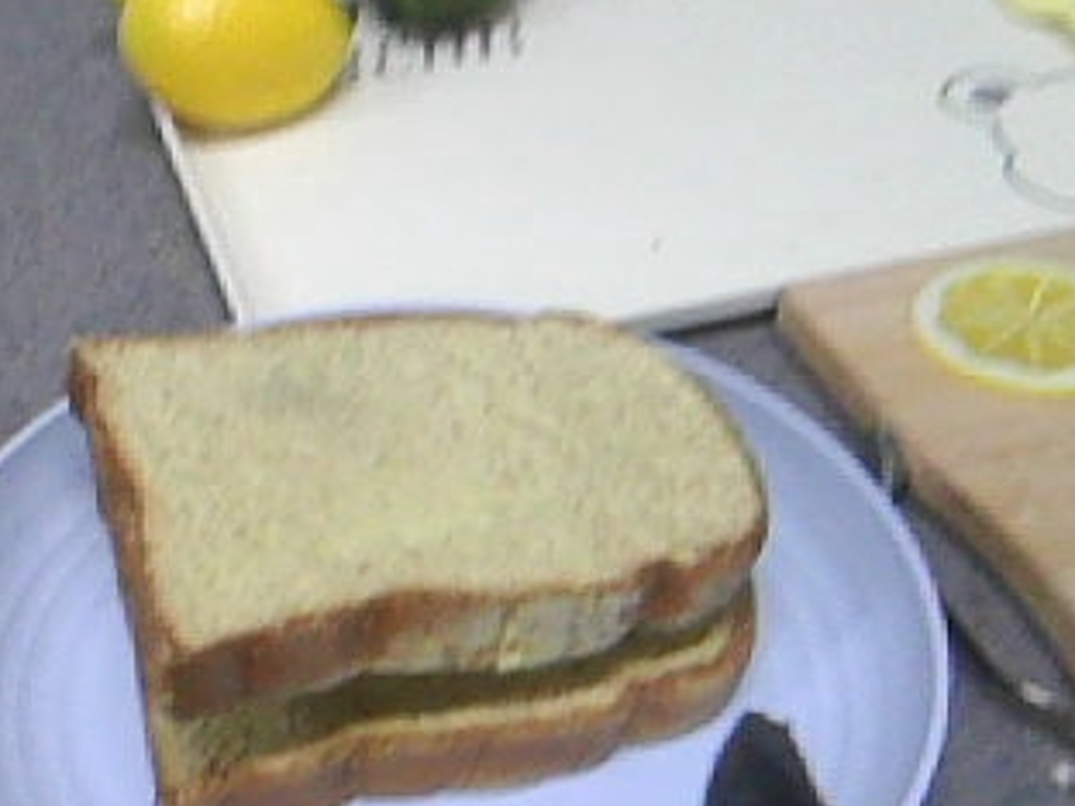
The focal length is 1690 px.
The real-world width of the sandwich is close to fourteen centimetres.
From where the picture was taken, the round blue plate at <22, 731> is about thirty-eight centimetres away.
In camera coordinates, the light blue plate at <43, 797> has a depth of thirty-six centimetres.
